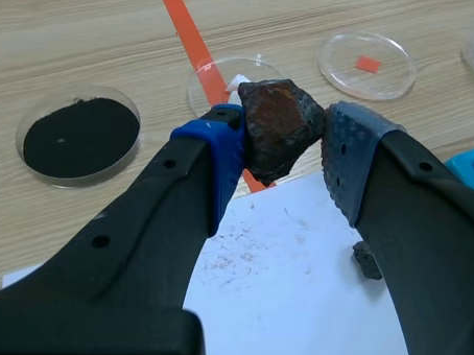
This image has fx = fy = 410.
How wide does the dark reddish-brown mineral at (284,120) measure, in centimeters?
Close to 2.4 centimeters.
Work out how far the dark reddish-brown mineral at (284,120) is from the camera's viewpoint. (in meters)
It's 0.123 meters away.
